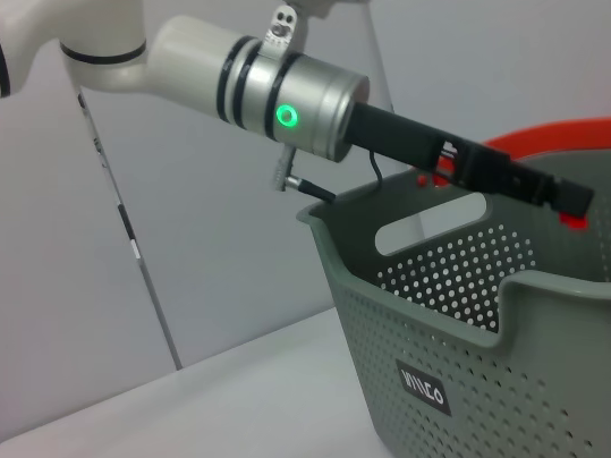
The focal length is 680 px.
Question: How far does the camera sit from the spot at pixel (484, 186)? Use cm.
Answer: Roughly 44.6 centimetres

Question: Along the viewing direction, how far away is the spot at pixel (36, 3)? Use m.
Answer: Roughly 0.433 metres

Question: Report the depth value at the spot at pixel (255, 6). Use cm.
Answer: Roughly 83.5 centimetres

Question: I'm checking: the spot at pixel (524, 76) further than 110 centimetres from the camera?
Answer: No

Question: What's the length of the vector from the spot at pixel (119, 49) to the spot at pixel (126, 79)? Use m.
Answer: Roughly 0.023 metres

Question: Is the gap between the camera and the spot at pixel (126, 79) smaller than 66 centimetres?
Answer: Yes

